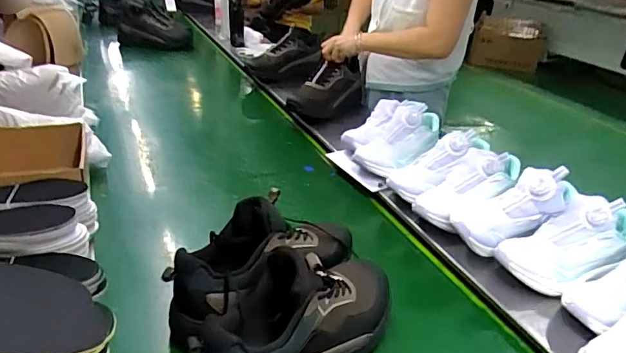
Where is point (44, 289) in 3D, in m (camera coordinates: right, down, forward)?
(-0.305, 0.128, 0.519)

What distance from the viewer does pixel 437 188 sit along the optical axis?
35.37 inches

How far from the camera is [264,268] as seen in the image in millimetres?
605

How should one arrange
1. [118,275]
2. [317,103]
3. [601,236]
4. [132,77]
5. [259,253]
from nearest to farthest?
[259,253]
[601,236]
[118,275]
[317,103]
[132,77]

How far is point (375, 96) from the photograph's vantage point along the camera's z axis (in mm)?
1415

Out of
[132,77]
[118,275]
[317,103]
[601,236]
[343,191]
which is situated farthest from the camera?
[132,77]

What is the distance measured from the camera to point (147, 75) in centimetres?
159.0

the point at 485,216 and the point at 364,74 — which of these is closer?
the point at 485,216

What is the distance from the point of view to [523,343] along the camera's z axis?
70.6 centimetres

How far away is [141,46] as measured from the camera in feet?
6.120

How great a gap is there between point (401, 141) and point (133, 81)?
100.8cm

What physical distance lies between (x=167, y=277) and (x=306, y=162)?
590 millimetres

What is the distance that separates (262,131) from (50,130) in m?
0.572

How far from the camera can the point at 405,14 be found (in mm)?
1267

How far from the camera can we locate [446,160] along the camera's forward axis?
0.952 meters

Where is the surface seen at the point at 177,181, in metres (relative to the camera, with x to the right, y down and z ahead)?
(-0.314, 0.011, 1.069)

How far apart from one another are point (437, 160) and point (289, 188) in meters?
0.319

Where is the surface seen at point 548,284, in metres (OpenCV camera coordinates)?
(0.366, 0.168, 0.743)

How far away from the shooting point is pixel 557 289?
0.739 m

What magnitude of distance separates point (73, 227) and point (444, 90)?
42.43 inches

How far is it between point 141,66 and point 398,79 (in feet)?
2.964

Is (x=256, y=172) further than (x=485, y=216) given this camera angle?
Yes

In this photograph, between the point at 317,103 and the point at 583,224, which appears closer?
the point at 583,224
